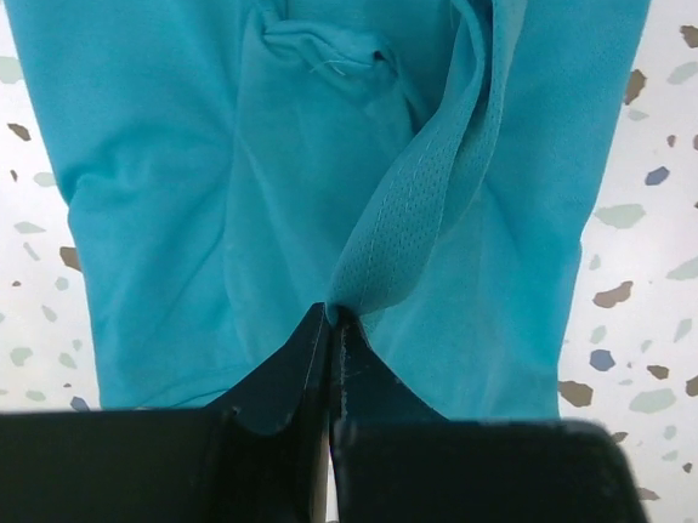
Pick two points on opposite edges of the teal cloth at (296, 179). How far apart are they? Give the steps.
Actual size ≈ 24.1 cm
Edges: (57, 179), (600, 179)
Size in pixels = 600 - 57 = 543 px
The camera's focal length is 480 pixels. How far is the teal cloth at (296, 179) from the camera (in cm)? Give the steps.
Depth = focal length * actual size / size in pixels = 480 * 24.1 / 543 = 21.3 cm
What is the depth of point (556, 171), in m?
0.193
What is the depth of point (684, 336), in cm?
23.8
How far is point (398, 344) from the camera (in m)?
0.218
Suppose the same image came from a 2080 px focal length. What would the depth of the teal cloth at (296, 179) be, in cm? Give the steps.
Depth = focal length * actual size / size in pixels = 2080 * 24.1 / 543 = 92.3 cm
